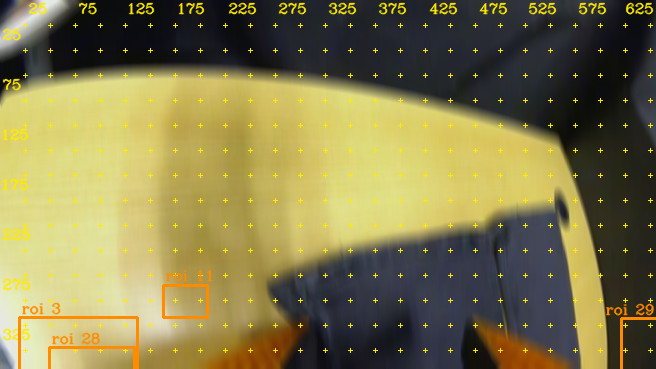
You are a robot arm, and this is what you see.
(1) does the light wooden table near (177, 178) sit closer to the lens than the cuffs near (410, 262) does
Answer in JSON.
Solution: {"answer": true}
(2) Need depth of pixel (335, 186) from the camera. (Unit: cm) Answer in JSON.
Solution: {"answer_cm": 18.8}
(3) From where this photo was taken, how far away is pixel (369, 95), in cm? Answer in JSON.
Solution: {"answer_cm": 23.4}
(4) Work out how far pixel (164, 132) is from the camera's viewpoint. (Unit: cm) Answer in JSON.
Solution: {"answer_cm": 15.7}
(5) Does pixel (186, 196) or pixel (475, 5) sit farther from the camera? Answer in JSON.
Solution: {"answer": "pixel (475, 5)"}
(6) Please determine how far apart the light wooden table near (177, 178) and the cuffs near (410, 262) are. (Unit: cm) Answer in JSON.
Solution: {"answer_cm": 15.5}
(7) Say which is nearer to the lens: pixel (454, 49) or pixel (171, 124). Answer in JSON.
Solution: {"answer": "pixel (171, 124)"}
